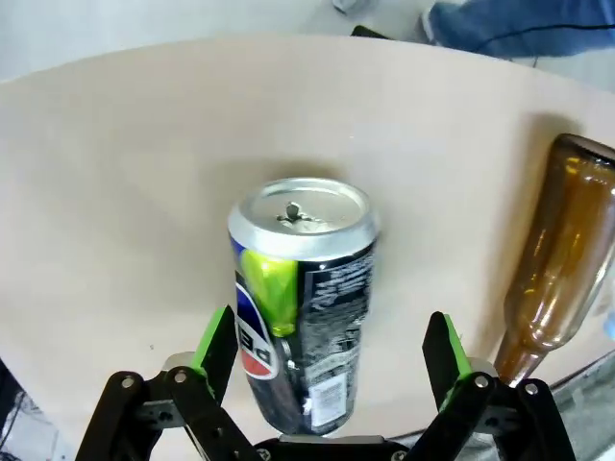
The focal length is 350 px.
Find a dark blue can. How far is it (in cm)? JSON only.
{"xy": [307, 289], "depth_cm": 10.7}
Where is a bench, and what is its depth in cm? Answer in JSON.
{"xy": [116, 173], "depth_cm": 12.4}
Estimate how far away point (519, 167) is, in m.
0.15
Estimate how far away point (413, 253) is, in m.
0.17
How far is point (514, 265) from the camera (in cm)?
18.6
